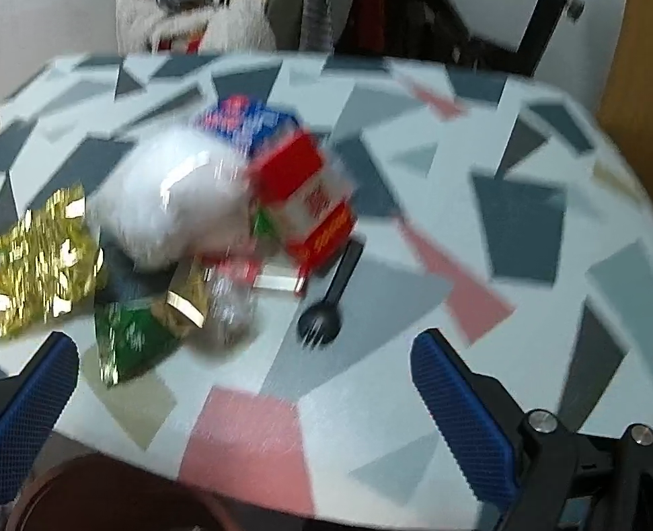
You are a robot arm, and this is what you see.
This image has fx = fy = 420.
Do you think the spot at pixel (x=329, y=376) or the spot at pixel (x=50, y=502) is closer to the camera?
The spot at pixel (x=329, y=376)

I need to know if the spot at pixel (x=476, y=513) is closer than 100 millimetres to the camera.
Nope

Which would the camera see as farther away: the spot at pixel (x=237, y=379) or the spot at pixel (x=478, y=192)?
The spot at pixel (x=478, y=192)

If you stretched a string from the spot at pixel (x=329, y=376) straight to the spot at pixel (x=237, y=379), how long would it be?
Approx. 60 millimetres

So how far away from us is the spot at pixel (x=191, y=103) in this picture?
Approx. 490 millimetres

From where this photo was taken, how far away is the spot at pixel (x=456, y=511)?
Approx. 209 millimetres

